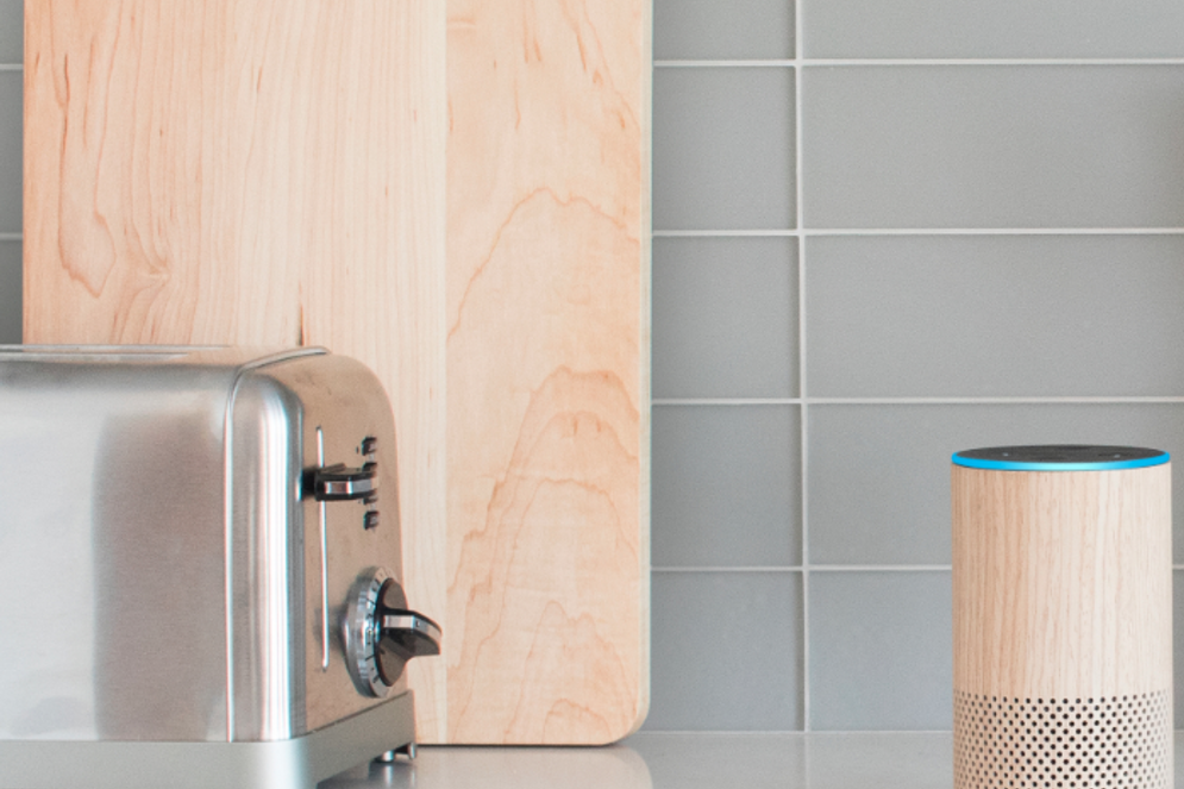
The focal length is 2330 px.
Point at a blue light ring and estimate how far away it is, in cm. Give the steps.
Location: (1062, 467)
Endpoints: (952, 464), (1166, 462)
Size in the image = √((1166 - 952)² + (464 - 462)²) = 214 px
Physical size ≈ 8.4 cm
Depth = focal length · physical size / size in the image = 2330 · 8.4 / 214 = 91.5 cm
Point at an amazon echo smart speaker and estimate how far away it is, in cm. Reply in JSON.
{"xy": [1062, 640], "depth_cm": 90.7}
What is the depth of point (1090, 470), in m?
0.903
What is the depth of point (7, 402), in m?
0.969
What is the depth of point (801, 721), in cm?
116.0
